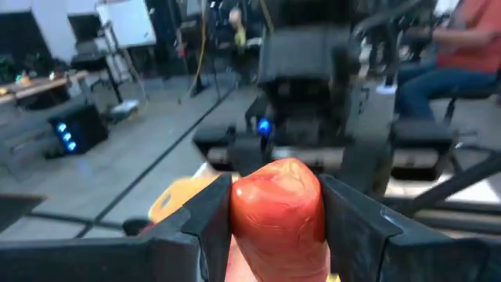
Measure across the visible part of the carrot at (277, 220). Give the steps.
True size ≈ 3.5 cm
Edges: (231, 222), (325, 219)
Apparent size = √((325 − 231)² + (222 − 219)²) = 94 px
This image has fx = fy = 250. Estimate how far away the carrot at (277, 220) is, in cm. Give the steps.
Depth = focal length × true size ÷ apparent size = 250 × 3.5 ÷ 94 = 9.3 cm
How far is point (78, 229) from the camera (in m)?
1.914
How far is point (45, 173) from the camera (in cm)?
280.2
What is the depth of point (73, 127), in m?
3.074
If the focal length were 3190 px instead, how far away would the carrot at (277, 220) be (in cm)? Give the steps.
Depth = focal length × true size ÷ apparent size = 3190 × 3.5 ÷ 94 = 118.8 cm
